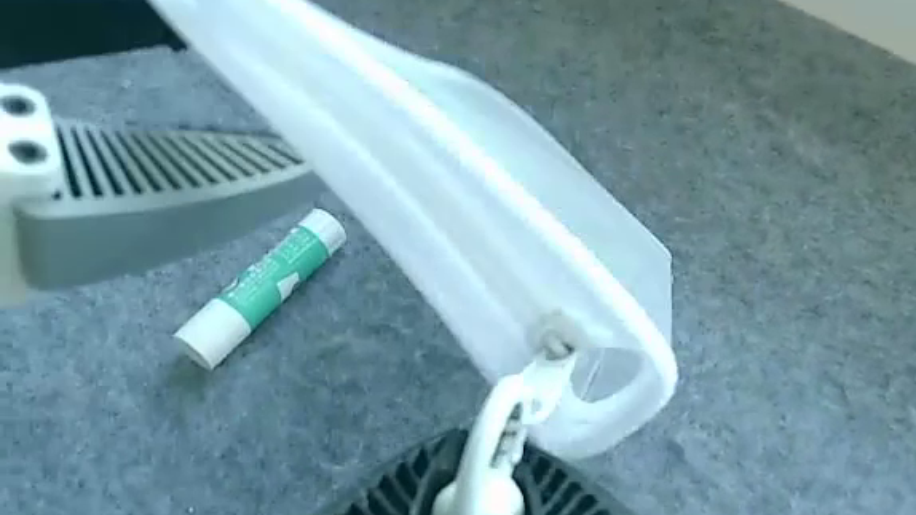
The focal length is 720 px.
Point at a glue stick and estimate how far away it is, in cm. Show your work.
Pixel: (264, 290)
Endpoints: (190, 356), (332, 216)
Size in pixels = sqrt((332 - 190)**2 + (356 - 216)**2) = 199 px
True size ~ 8.3 cm
Depth = focal length * true size / size in pixels = 720 * 8.3 / 199 = 30.0 cm
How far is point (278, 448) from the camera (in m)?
0.272
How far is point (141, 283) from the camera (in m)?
0.310
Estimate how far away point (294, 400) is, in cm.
28.4
